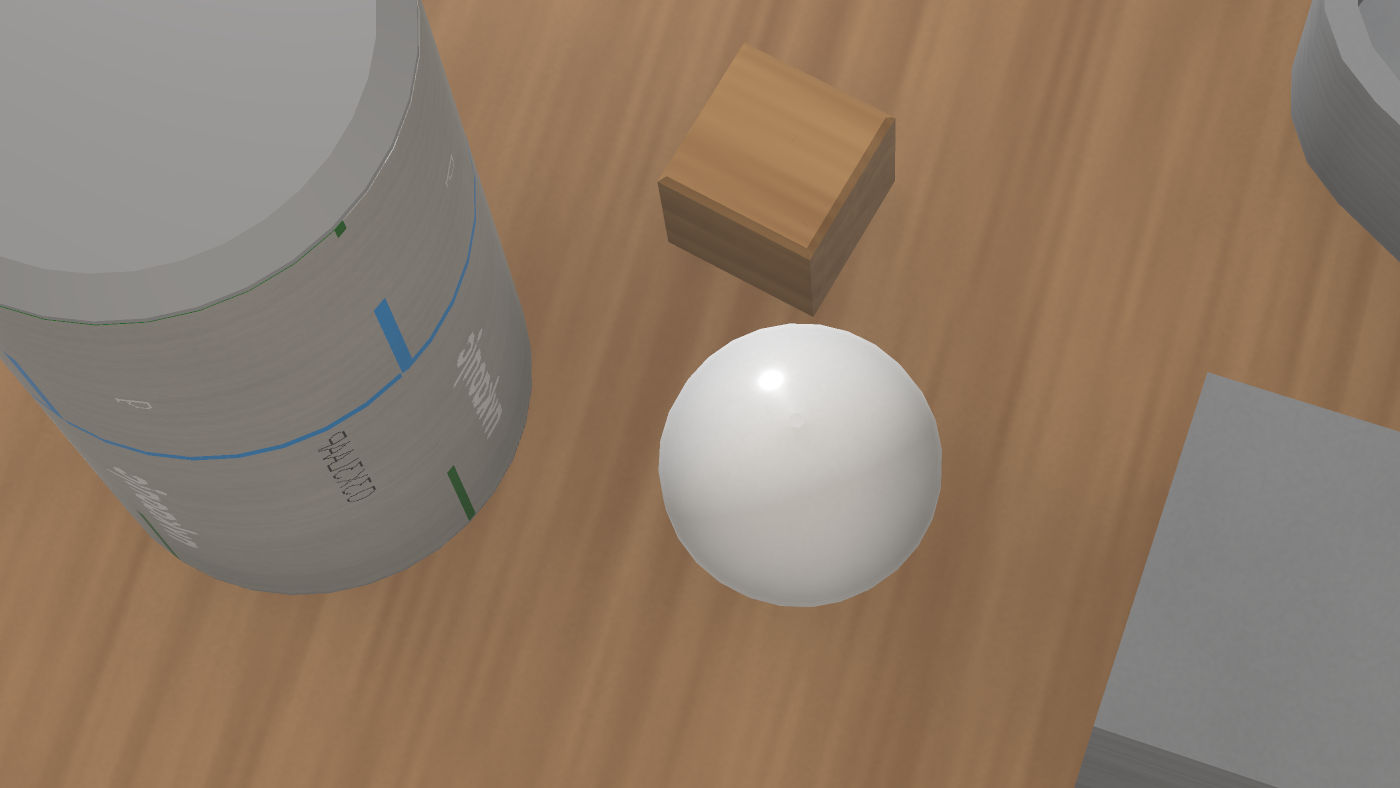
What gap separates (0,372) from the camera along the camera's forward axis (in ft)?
1.465

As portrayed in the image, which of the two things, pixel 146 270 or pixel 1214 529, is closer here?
pixel 146 270

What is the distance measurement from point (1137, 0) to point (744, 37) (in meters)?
0.061

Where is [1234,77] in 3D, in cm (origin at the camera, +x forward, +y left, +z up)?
(45.1, -8.2, 4.8)

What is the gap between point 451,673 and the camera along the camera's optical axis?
16.82 inches

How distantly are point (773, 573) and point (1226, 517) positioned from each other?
0.063m

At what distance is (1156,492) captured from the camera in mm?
430

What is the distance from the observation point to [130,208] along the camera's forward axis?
32.0 cm

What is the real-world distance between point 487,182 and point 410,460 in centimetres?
7.2

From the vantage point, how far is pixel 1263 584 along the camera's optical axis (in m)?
0.373

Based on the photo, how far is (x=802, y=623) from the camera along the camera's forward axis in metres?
0.427

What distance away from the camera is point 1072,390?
0.436 m

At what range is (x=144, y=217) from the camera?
12.60 inches

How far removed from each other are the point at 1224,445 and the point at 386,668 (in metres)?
0.128

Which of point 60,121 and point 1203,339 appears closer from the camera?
point 60,121

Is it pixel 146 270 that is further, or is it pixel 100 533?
pixel 100 533

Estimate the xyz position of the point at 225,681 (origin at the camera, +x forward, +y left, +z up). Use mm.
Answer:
(429, 69, -42)

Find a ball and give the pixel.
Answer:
[800,465]
